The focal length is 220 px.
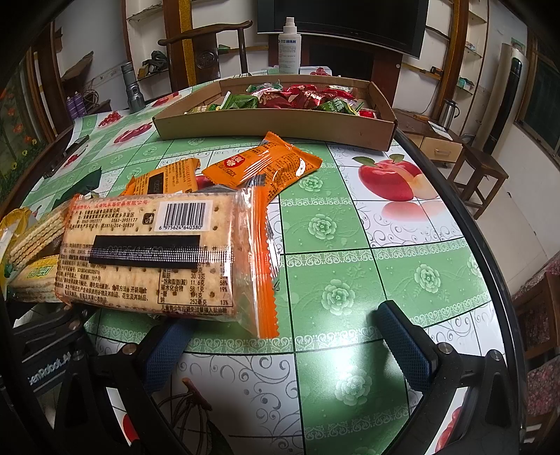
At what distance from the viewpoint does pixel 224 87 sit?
0.337 metres

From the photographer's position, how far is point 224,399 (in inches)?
3.24

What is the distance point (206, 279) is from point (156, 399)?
0.269 ft

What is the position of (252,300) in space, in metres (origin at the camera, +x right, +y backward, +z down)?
(-0.013, -0.080, 0.023)

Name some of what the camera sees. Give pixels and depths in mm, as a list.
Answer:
- orange-edged cracker pack [154, 256]: 77 mm
- table [350, 252]: 135 mm

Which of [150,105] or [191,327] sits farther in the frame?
[150,105]

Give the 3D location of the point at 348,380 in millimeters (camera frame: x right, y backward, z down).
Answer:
(31, -88, 70)

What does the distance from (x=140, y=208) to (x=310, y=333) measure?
10.5 cm

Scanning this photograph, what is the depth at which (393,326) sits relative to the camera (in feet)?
0.281

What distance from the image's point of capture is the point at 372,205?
0.161m

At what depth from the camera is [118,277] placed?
7.1cm

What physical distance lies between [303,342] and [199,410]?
6.7 cm

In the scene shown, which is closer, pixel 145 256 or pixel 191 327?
pixel 145 256

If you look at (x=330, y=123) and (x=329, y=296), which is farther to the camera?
(x=330, y=123)

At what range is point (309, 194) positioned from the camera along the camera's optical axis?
0.550 feet

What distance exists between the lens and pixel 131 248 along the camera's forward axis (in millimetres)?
76

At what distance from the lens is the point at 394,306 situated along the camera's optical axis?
0.314 feet

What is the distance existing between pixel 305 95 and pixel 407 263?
22.7 cm
